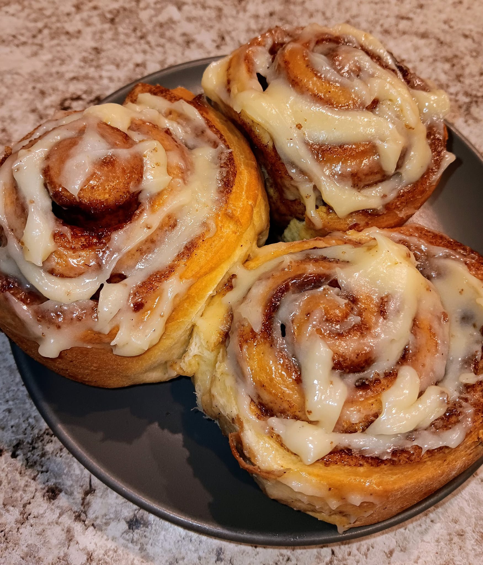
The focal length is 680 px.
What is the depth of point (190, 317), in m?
0.229
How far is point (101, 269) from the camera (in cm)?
21.8
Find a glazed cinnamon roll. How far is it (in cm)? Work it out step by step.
Pixel: (334, 127)
Opposite edges: (234, 51), (427, 196)
Size in pixels = √((427 - 234)² + (196 - 51)²) = 241 px
Physical size ≈ 8.7 cm
Distance = focal length · physical size / size in pixels = 680 · 8.7 / 241 = 24.5 cm
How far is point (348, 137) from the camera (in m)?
0.238
